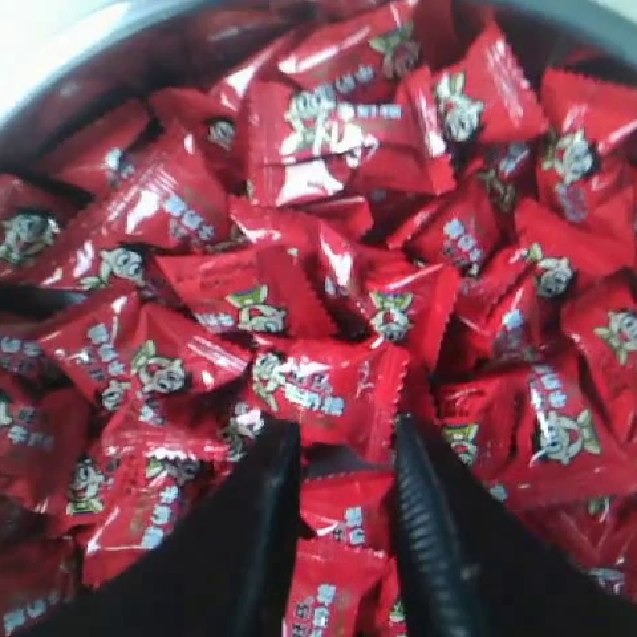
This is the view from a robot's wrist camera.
Would the gripper have to move left or right to meet the steel bowl @ (134, 47)? Tell me briefly. -> Measured against the claw, the steel bowl @ (134, 47) lies left.
Tell me the along-axis distance from the gripper's tips to the steel bowl @ (134, 47). Answer in a sentence. -> In the pointing direction, the distance still to close between the jaws and the steel bowl @ (134, 47) is 5.5 centimetres.
